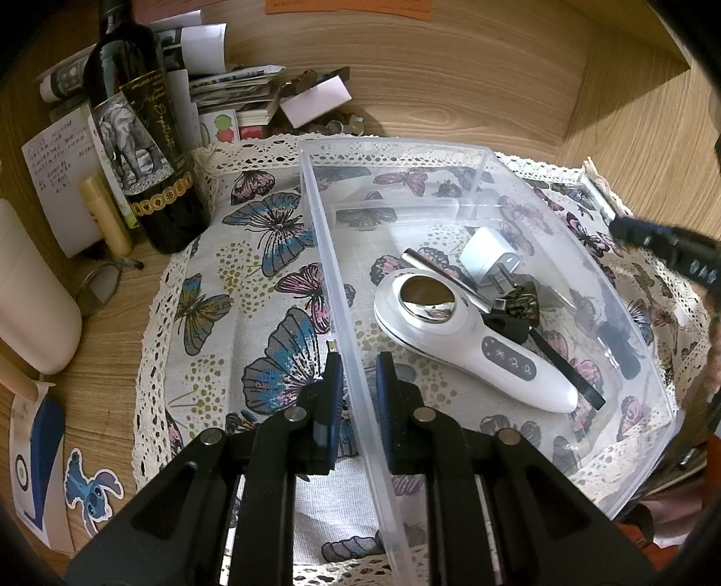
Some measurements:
In this image, which is closer: pixel column 262, row 95 or pixel column 298, row 469?
Pixel column 298, row 469
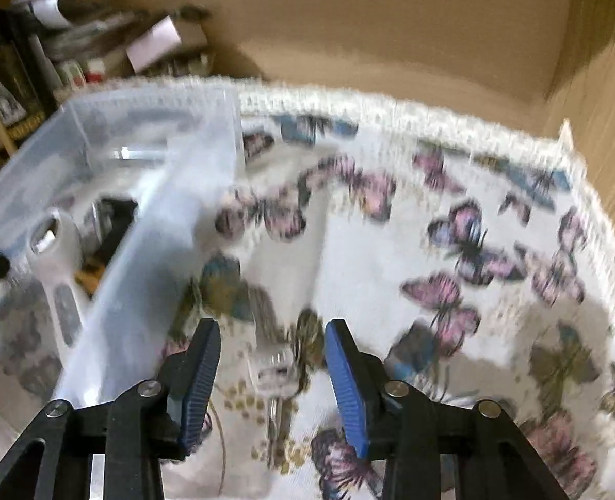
In this image, which is closer: pixel column 453, row 259 or pixel column 103, row 390?
Pixel column 103, row 390
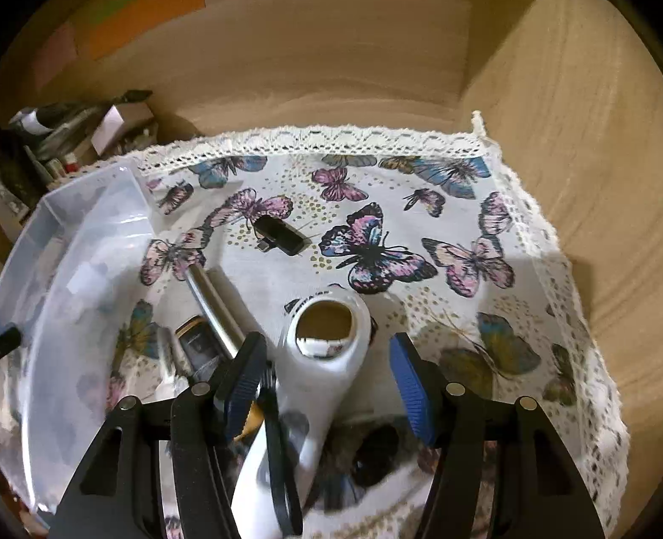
In this image, which is closer: pixel column 472, row 339 or pixel column 210, row 83?
Pixel column 472, row 339
